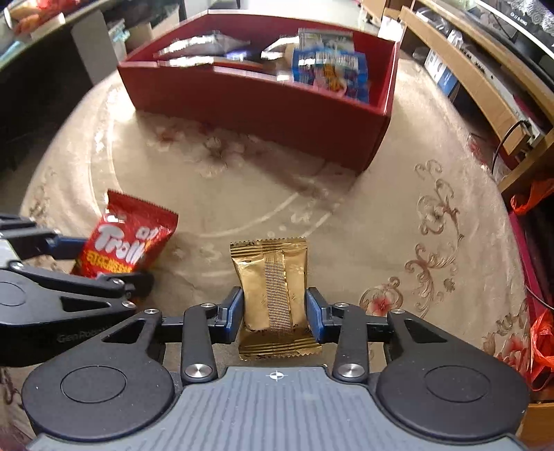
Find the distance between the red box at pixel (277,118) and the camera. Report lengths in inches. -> 8.0 in
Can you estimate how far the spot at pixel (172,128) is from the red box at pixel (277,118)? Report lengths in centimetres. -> 11.9 cm
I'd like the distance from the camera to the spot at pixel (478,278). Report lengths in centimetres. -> 18.0 cm
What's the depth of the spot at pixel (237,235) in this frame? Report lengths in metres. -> 0.193 m
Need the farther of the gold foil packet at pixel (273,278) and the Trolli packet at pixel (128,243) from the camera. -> the Trolli packet
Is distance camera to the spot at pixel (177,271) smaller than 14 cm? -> no
